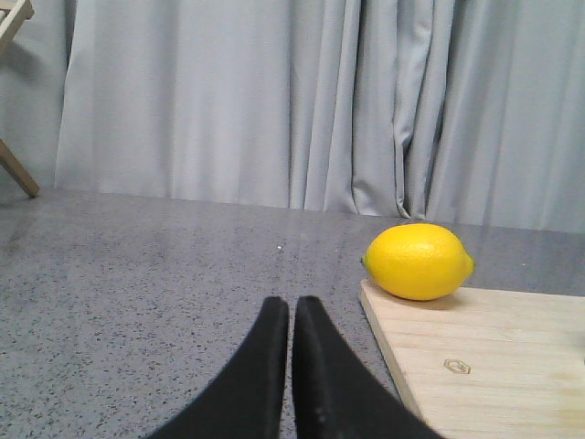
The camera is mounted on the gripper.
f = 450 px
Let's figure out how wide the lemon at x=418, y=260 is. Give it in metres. It's about 0.075m across.
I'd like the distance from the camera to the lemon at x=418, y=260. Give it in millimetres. Close to 372mm.
